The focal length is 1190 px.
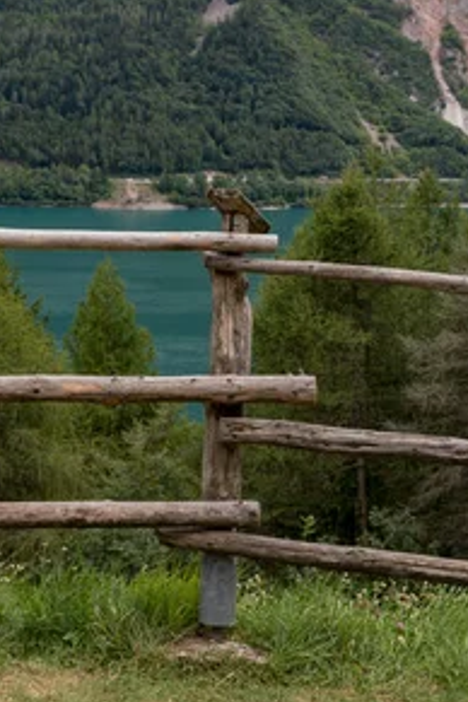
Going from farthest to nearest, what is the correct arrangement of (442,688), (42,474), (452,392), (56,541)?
1. (42,474)
2. (452,392)
3. (56,541)
4. (442,688)

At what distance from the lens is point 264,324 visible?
22272 mm

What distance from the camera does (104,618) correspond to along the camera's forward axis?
459 cm

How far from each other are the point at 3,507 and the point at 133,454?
61.6 ft

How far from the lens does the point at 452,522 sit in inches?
738

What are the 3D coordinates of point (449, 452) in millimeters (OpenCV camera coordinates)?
(819, 382, 4643)

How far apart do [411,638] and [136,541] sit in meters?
8.43

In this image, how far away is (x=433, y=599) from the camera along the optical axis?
544 cm

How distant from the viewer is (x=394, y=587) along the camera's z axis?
654 centimetres

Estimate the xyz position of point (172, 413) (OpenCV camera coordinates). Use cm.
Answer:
(-125, 126, 2425)

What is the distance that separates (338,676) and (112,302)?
86.1 ft

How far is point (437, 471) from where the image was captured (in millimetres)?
18533

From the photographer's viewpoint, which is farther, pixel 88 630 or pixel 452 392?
pixel 452 392

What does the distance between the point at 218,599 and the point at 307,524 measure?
423cm

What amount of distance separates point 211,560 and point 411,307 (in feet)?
63.0

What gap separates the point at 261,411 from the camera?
892 inches

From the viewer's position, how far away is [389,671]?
4471 millimetres

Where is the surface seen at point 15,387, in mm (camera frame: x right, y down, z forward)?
(-817, 136, 4440)

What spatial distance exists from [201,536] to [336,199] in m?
18.7

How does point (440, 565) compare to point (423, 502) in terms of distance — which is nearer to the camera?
point (440, 565)

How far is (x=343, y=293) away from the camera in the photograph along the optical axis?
22402 millimetres

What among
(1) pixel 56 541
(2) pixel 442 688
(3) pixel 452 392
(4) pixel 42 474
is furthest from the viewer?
(4) pixel 42 474

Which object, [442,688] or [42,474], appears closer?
[442,688]
